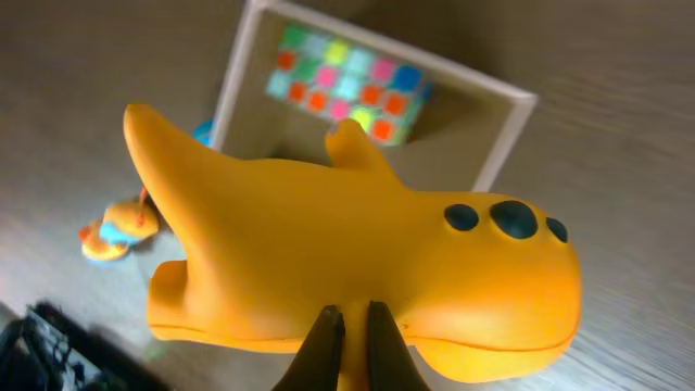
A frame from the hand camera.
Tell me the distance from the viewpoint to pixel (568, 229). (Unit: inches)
Roughly 10.9in.
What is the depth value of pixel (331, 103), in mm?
Roughly 271mm.
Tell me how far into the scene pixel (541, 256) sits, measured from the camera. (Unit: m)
Roughly 0.106m.
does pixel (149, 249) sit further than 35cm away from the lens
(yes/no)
Yes.
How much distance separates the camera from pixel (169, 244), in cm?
Roughly 43.6cm.
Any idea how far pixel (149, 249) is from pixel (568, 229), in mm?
Roughly 463mm.
